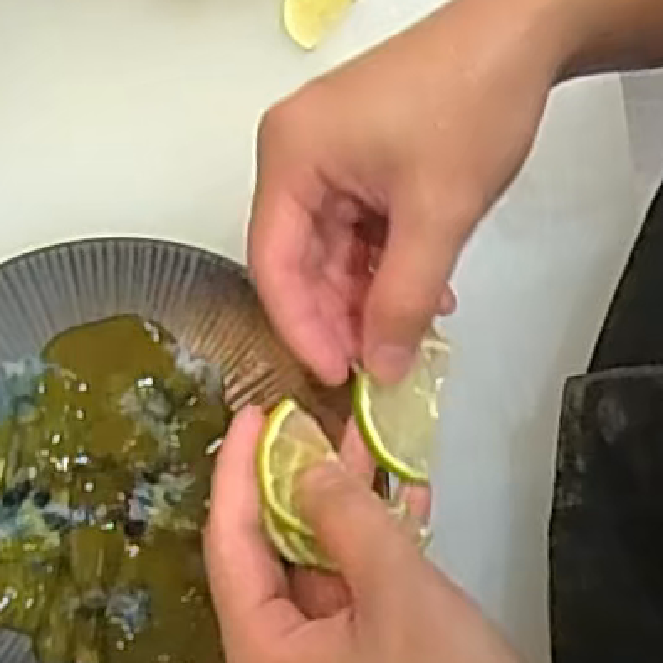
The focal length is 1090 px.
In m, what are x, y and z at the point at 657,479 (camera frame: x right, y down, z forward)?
(0.093, 0.042, 0.327)

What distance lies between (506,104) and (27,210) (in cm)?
21.8

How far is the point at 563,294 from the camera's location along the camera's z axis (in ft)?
1.511

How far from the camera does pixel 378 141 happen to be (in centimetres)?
32.3

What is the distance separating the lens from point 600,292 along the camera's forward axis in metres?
0.460

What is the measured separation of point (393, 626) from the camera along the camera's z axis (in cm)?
29.7

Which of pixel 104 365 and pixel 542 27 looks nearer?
pixel 542 27

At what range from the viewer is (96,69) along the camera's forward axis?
1.559 ft

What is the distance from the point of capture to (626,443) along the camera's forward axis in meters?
0.342

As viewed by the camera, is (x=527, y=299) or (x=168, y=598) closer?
(x=168, y=598)

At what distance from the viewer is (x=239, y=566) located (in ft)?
1.045

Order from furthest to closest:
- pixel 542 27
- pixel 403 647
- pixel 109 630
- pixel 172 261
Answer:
pixel 172 261, pixel 109 630, pixel 542 27, pixel 403 647

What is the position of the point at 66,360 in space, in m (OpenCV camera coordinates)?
(-0.103, 0.011, 0.417)

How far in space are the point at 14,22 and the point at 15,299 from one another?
0.141m

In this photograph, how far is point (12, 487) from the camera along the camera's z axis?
39.4 cm

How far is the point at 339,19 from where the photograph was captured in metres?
0.487

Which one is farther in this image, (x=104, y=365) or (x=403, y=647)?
(x=104, y=365)

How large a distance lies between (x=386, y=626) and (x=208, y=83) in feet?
0.872

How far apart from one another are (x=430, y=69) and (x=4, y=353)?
20.0 cm

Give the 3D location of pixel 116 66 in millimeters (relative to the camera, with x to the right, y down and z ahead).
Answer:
(-96, -119, 477)

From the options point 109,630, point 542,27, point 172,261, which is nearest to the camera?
point 542,27

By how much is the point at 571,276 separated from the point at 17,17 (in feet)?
0.884

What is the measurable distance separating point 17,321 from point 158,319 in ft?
0.182
